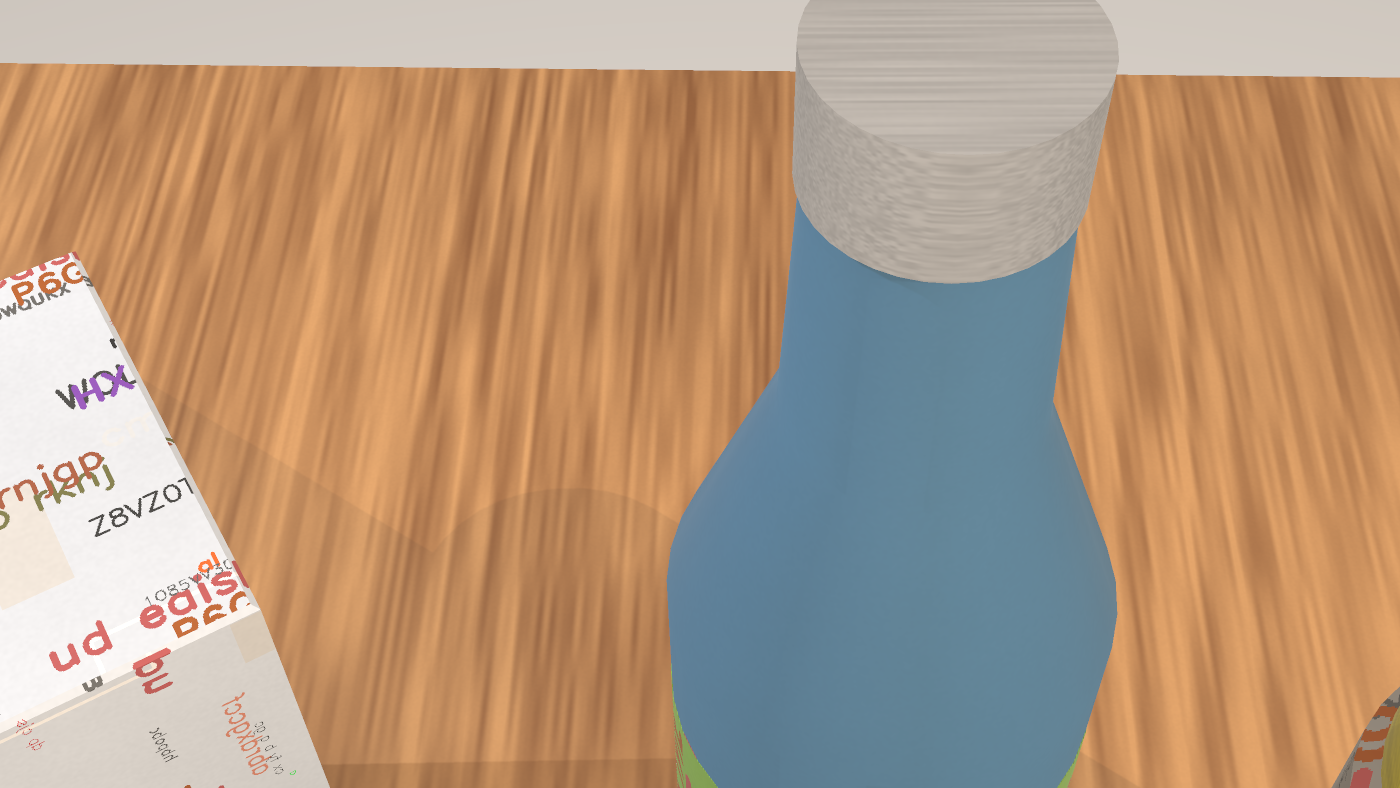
(1) What is the Euclidean distance between point x=1076, y=742 and point x=90, y=272 (inches)? Answer in a sentence.
Solution: The segment joining point x=1076, y=742 and point x=90, y=272 has a length of 12.4 inches.
(2) How far into the scene is point x=239, y=713, counting from the camera (inches)? Answer in a sentence.
Solution: Along the camera's viewing axis, point x=239, y=713 is 9.1 inches out.
(3) Which of these is closer to the viewer: point x=654, y=671 or point x=132, y=461? Answer in a sentence.
Solution: The nearer to the camera, of point x=654, y=671 and point x=132, y=461, is point x=132, y=461.
